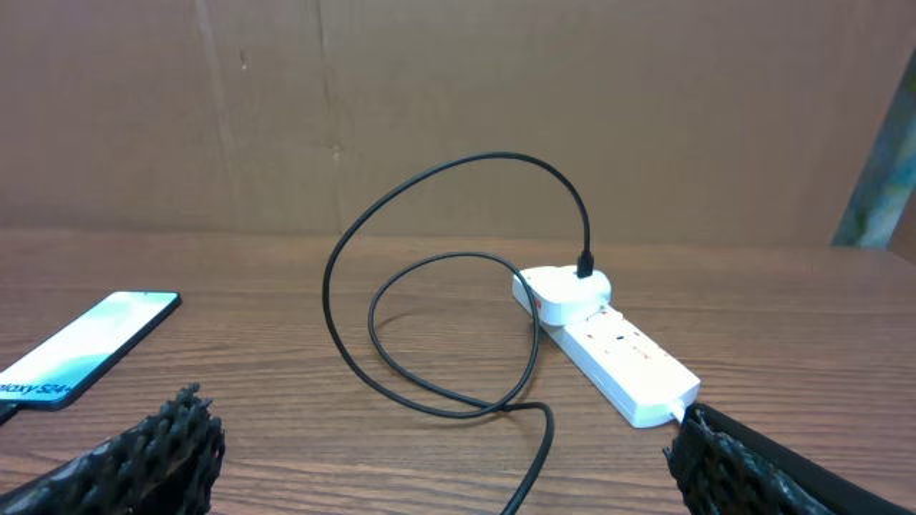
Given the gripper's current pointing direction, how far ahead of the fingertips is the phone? 22.2cm.
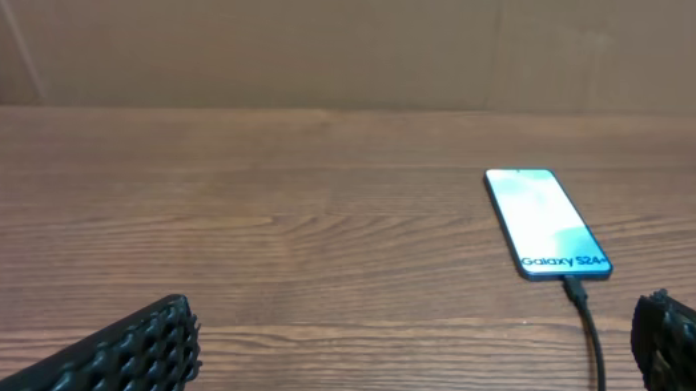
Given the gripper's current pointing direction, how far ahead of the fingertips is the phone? 22.7cm.
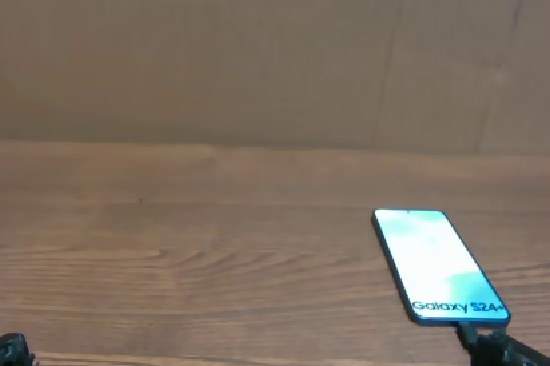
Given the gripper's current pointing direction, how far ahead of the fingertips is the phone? 20.8cm.
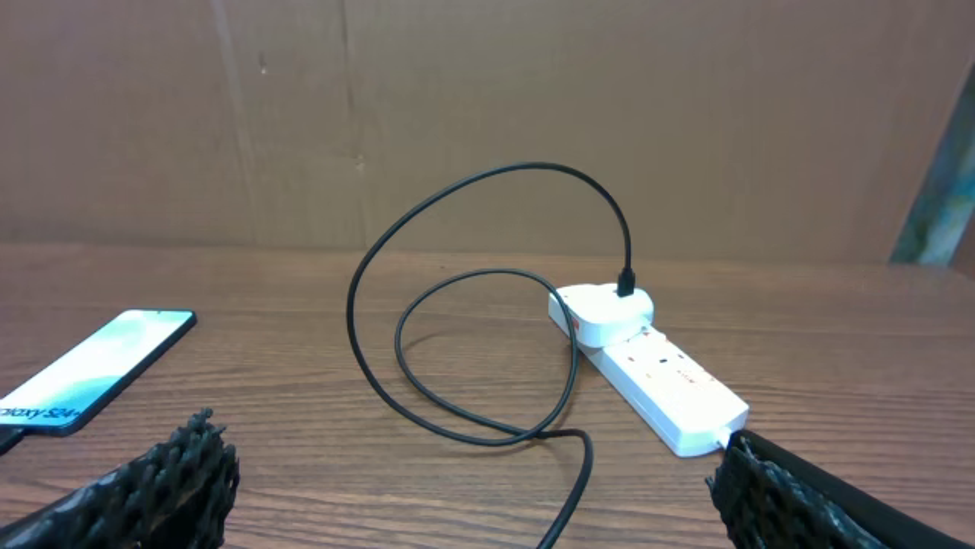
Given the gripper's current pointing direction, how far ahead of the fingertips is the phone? 22.0cm.
